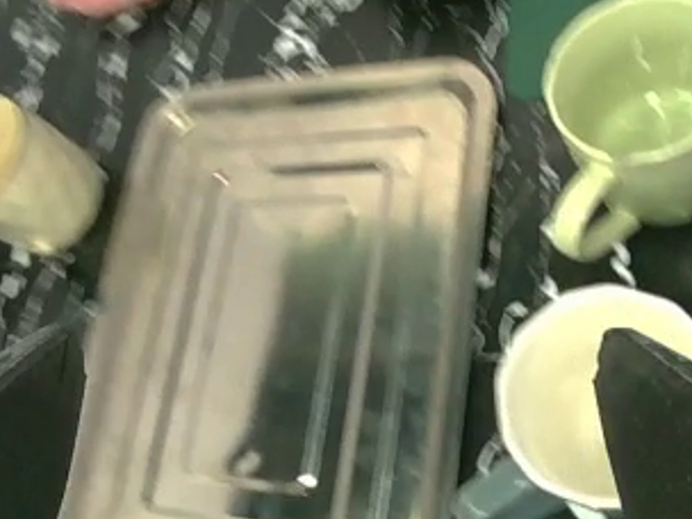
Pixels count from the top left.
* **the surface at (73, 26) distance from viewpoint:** 0.71 metres.
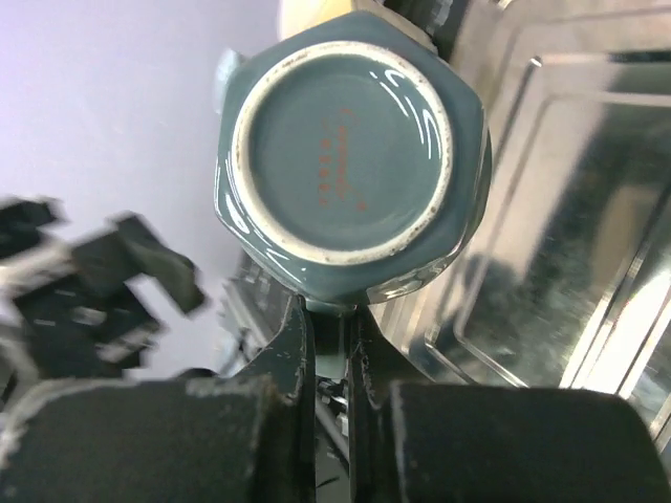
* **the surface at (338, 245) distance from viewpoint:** 0.08 metres.
